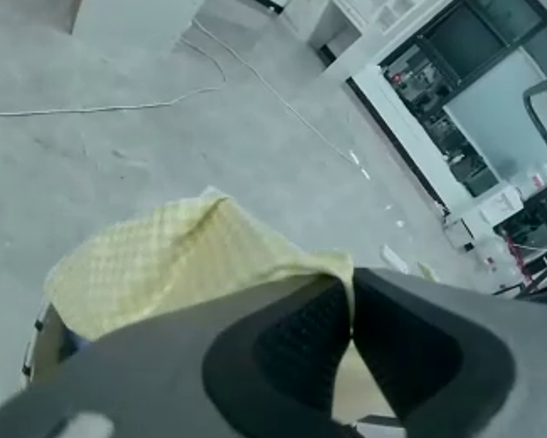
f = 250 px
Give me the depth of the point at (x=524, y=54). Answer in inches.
around 59 inches
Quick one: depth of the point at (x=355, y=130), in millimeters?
around 2030 millimeters
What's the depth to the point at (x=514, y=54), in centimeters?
around 156 centimeters
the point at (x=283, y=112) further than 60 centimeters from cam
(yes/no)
yes
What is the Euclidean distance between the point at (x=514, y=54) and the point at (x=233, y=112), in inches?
around 123 inches
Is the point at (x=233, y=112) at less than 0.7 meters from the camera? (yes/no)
no
